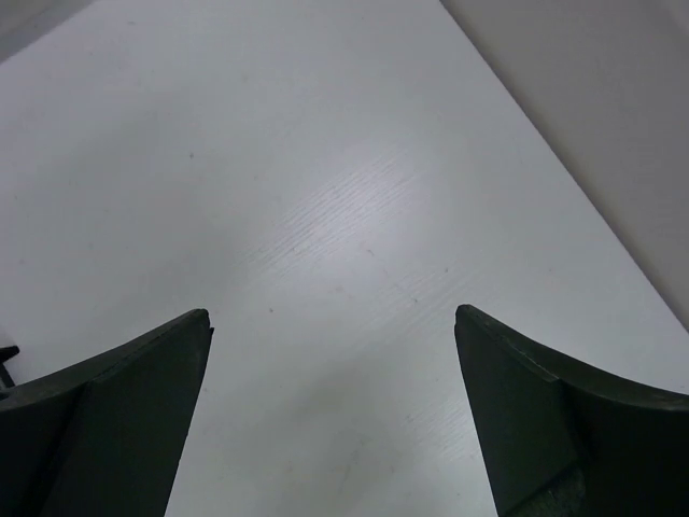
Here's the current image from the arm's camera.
Find the real distance, not the image one, between pixel (171, 394) and pixel (376, 79).
Approx. 13.3 inches.
Give me the range from the camera to pixel (585, 304).
Approx. 14.5 inches.
i need the depth for pixel (514, 209)
Approx. 14.7 inches.
which of pixel (359, 17) and pixel (171, 394) does the camera see from farther away
Pixel (359, 17).
Can you tell how far pixel (376, 79) is from the camera?
Approx. 14.9 inches.
Camera distance of pixel (252, 182)?
Approx. 14.6 inches.
